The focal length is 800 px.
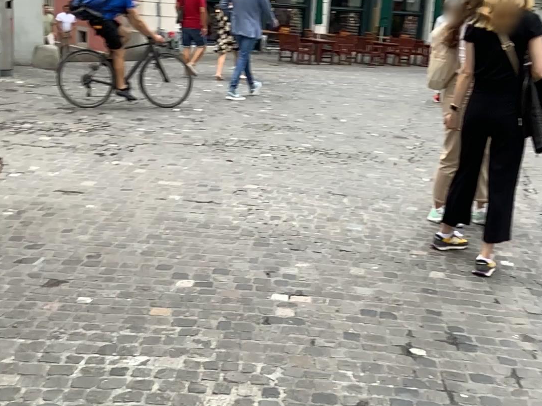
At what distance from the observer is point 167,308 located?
3723mm

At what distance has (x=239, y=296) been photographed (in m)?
3.91

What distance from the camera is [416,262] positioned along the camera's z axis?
4.55 meters

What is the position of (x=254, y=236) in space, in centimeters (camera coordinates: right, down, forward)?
(-10, 20, 486)

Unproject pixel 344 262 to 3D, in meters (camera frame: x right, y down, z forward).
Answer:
(0.41, 0.34, 4.48)

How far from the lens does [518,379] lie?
3.21 meters

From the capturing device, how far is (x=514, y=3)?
424cm

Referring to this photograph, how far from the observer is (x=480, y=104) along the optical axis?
439 cm

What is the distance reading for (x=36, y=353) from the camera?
321 cm

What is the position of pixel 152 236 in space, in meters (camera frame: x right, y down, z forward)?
(-0.70, 0.20, 4.79)

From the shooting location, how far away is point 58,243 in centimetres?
457

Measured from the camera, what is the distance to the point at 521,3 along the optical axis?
14.0 feet
